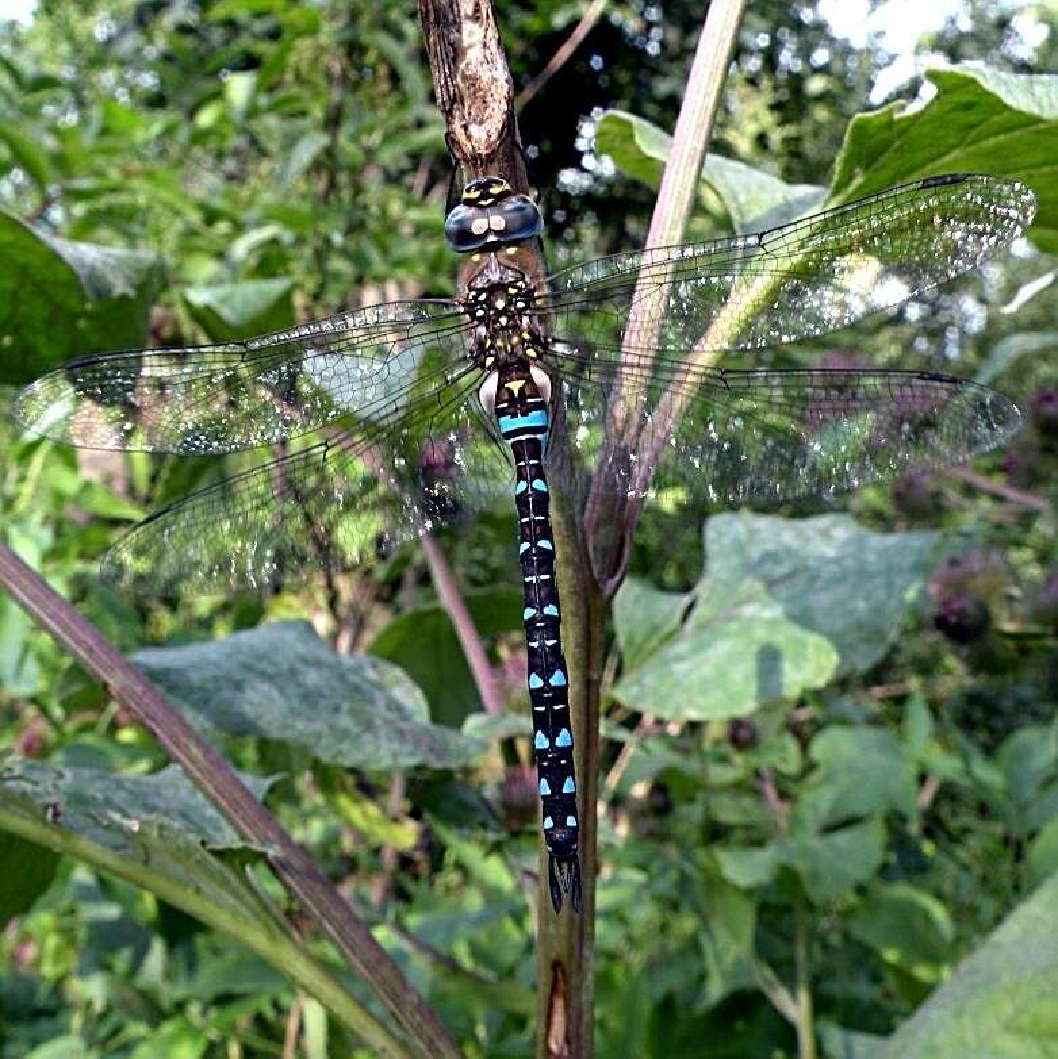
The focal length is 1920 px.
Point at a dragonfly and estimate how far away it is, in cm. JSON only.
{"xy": [549, 410], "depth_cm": 16.0}
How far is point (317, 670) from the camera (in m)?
0.163
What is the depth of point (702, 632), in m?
0.172
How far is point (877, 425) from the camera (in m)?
0.164
